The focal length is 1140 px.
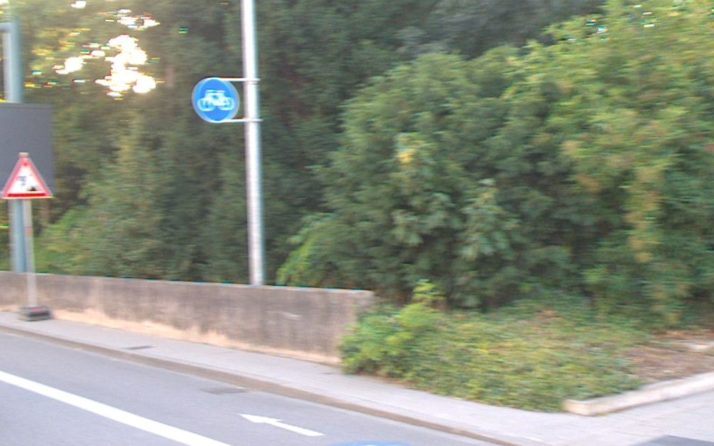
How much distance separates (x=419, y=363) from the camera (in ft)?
38.0

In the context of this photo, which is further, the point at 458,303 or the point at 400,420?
the point at 458,303

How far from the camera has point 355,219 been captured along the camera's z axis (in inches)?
568

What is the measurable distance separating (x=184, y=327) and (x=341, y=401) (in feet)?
20.3

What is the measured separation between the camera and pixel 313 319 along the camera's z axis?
13.7 metres

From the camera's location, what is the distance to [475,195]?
40.5ft

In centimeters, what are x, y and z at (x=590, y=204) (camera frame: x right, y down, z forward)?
(252, -20, 1219)

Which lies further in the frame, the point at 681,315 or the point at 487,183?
the point at 681,315

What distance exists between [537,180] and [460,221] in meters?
0.99

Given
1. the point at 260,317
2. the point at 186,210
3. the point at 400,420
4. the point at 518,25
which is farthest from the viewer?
the point at 186,210

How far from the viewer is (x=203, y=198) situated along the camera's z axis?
21273 mm

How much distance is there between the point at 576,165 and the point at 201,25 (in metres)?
8.86

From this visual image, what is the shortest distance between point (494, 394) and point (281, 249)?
737cm

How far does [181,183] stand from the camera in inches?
903

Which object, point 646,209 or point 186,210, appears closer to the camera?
point 646,209

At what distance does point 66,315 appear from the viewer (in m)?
21.7

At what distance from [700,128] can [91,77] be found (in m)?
15.3

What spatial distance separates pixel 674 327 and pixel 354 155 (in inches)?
184

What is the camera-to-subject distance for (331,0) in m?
18.8

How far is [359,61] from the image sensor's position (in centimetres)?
1756

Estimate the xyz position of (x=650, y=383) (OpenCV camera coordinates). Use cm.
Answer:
(272, 142, 1036)

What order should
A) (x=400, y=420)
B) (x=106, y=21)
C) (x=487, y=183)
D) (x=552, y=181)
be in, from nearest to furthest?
(x=400, y=420) → (x=487, y=183) → (x=552, y=181) → (x=106, y=21)

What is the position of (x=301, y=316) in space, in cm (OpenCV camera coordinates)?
(-66, 108, 1396)
